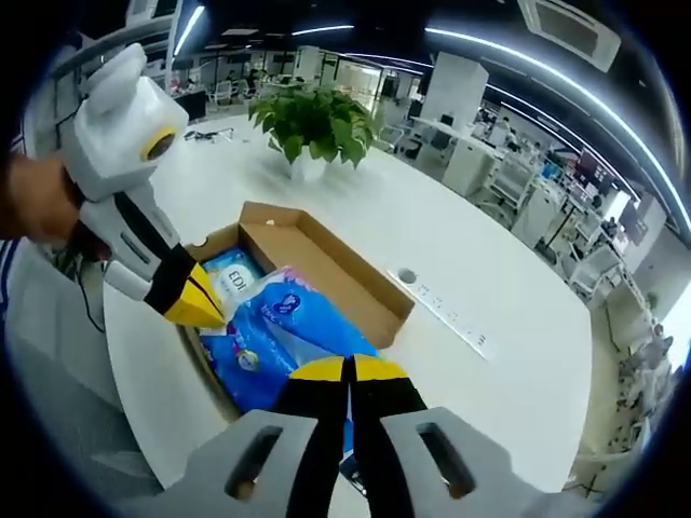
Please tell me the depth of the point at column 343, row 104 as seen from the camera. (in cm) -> 52.3 centimeters
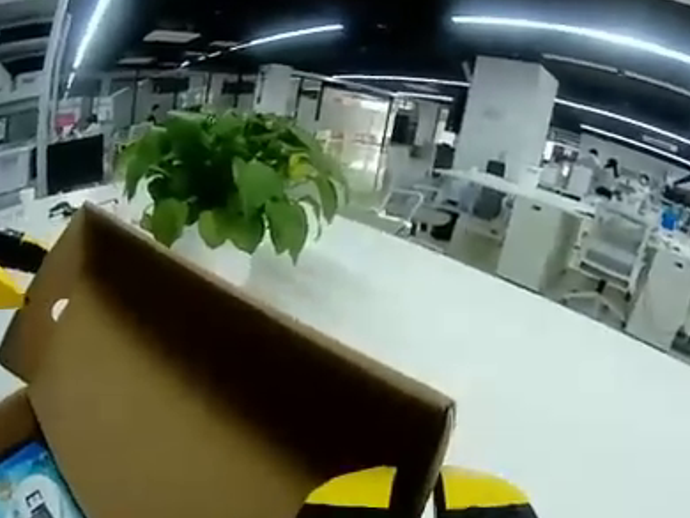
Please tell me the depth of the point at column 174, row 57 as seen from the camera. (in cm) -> 595.3 centimeters
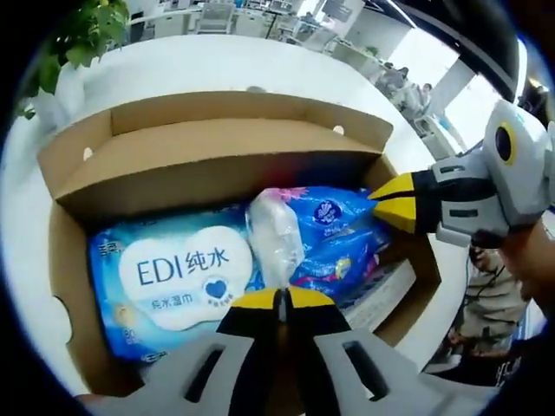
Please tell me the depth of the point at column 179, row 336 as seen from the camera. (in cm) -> 9.1 centimeters
